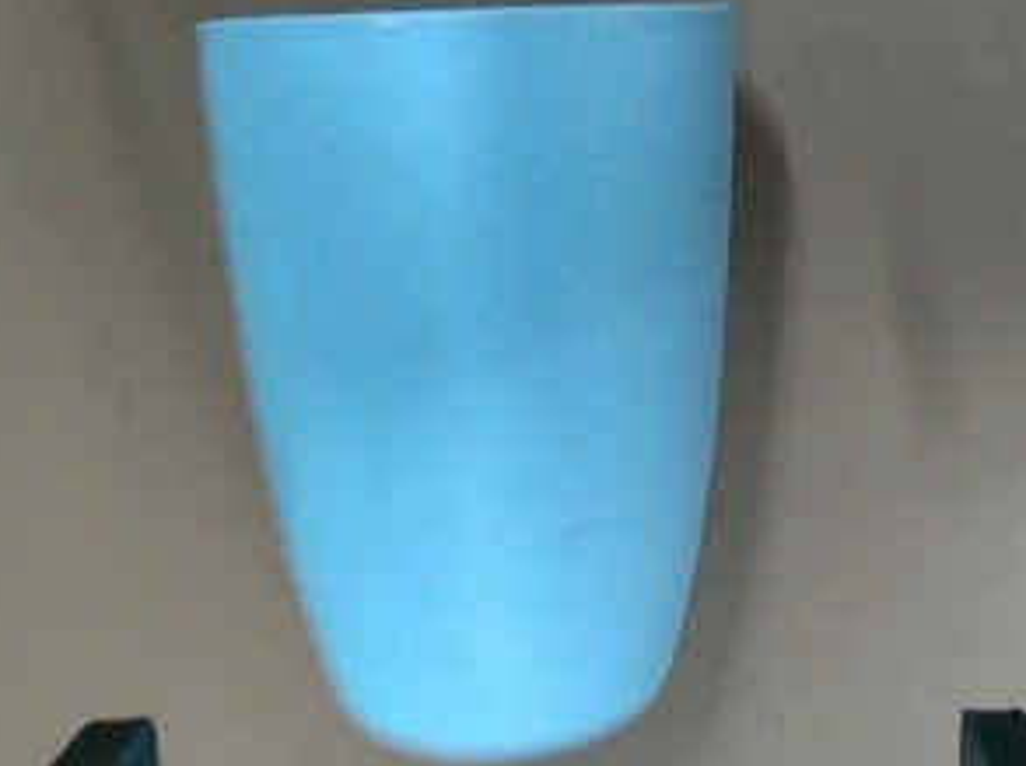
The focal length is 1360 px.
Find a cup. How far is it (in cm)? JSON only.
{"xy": [470, 201], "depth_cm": 15.5}
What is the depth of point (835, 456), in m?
0.22
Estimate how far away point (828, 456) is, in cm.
21.8
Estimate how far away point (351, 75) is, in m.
0.15
